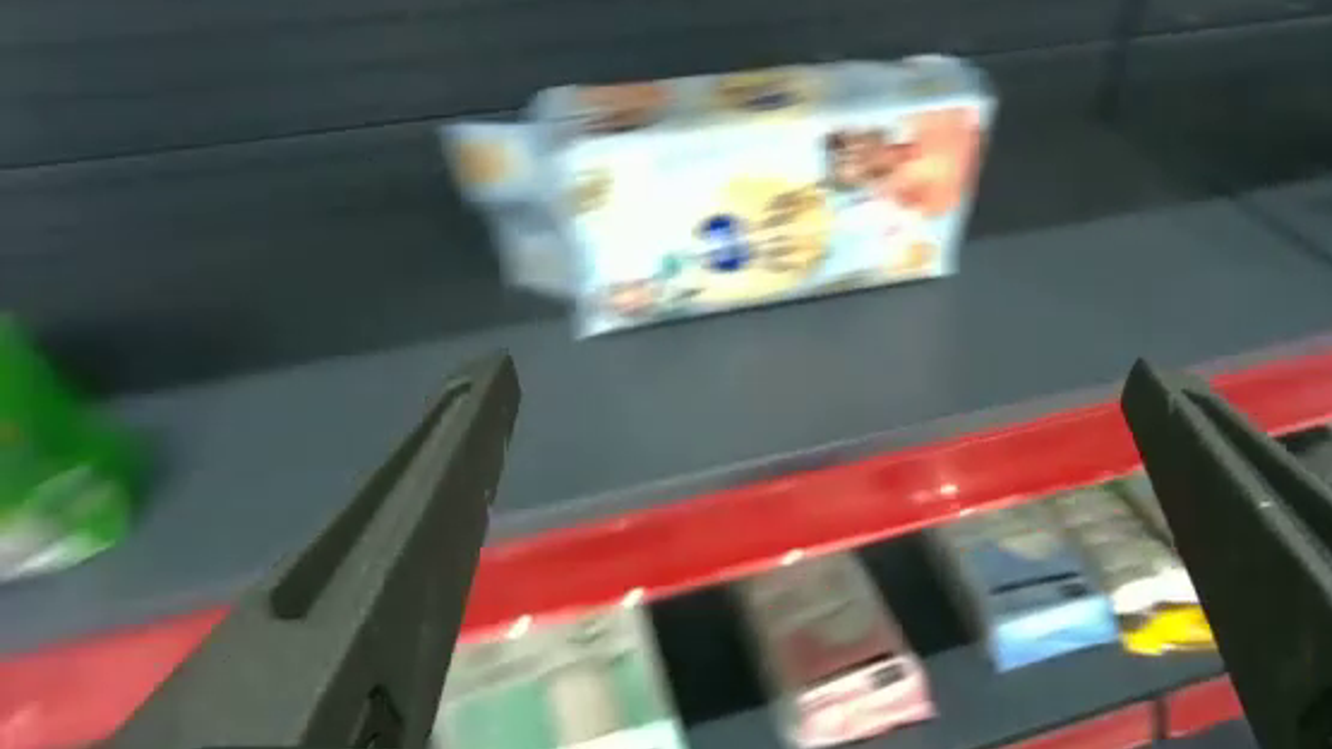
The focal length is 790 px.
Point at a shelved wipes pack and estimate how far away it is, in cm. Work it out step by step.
Position in the image: (730, 190)
Edges: (712, 75), (752, 306)
Size in pixels = sqrt((752 - 712)^2 + (306 - 75)^2) = 234 px
Real size: about 11.6 cm
Distance from the camera = focal length * real size / size in pixels = 790 * 11.6 / 234 = 39.2 cm
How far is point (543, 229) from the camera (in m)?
0.41
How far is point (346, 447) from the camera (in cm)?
36.7
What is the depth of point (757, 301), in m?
0.42
